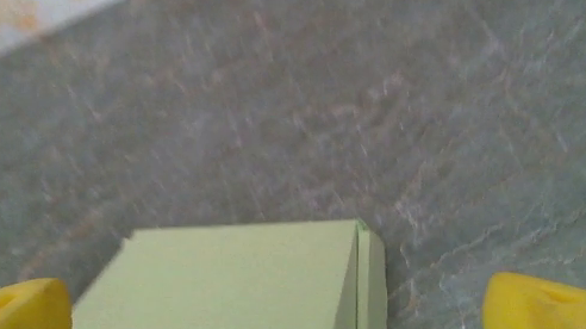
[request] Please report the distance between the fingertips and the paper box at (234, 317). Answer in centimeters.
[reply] 12.1 centimetres.
